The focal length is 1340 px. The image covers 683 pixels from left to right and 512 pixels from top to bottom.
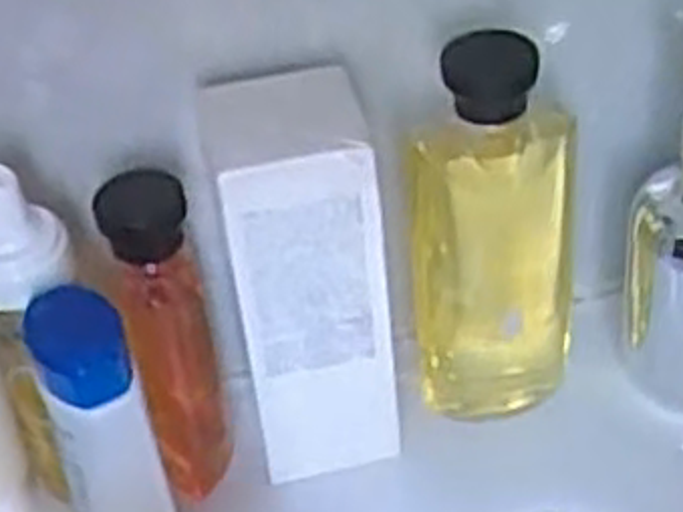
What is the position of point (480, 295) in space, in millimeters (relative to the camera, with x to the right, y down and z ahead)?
(72, 21, 694)

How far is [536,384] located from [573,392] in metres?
0.020

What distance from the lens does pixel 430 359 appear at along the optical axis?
2.326 feet

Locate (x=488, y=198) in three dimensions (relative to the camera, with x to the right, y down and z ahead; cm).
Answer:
(6.9, -2.7, 62.5)

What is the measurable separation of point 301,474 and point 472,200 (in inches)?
6.52

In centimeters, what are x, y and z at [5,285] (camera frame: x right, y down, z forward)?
(-14.1, 1.2, 58.1)

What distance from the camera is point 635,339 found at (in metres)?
0.732

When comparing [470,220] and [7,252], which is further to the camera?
[470,220]

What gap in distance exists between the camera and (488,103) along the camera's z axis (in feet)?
1.866

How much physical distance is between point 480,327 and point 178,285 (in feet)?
0.566

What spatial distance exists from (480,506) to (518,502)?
0.062 ft

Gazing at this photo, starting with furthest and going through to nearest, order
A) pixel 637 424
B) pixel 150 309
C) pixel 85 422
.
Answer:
pixel 637 424
pixel 150 309
pixel 85 422

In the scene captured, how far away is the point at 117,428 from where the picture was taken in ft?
1.849

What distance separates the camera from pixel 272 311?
609mm

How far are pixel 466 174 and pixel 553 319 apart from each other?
0.142 m

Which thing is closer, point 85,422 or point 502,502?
point 85,422

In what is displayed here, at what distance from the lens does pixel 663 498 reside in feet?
2.110

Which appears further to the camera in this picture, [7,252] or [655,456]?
[655,456]

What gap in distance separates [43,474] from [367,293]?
0.186 meters

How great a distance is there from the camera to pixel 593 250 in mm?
750

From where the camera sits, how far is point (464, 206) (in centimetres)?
63.5

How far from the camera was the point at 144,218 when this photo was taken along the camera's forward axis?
0.584 m

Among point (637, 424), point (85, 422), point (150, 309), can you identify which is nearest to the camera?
point (85, 422)
